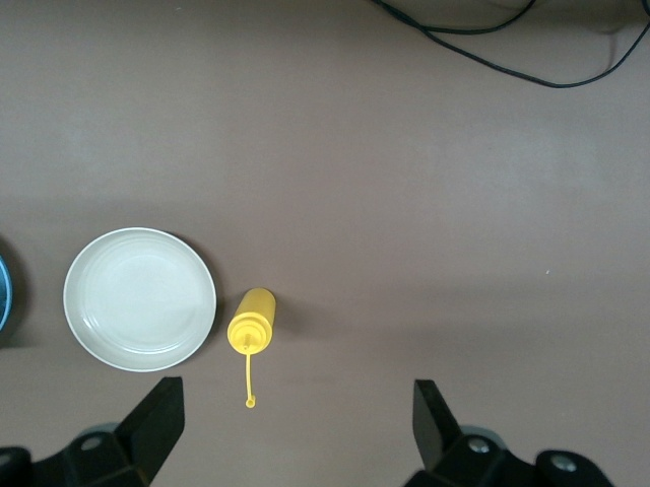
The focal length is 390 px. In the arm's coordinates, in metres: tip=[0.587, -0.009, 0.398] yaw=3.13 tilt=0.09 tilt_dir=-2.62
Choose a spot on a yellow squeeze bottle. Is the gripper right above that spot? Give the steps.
Yellow squeeze bottle: pixel (251, 325)
Going straight down, the gripper lands at: (296, 267)
Offset right in the image: about -0.050 m
Offset up in the image: about -0.042 m
Image right, in the arm's axes = (cos(yaw), sin(yaw)) = (cos(3.13), sin(3.13)) = (-1.000, 0.012)
Image up, in the arm's axes = (-sin(yaw), cos(yaw)) = (-0.012, -1.000)
Move = offset right * image right + offset up * image up = -0.050 * (-1.000, 0.012) + (-0.042) * (-0.012, -1.000) = (0.051, 0.041) m
New position = tip + move = (0.587, -0.009) + (0.051, 0.041) = (0.638, 0.032) m
Length of the move = sqrt(0.051^2 + 0.041^2) = 0.065 m
Lined up (within 0.02 m)? 0.065 >= 0.02, so no
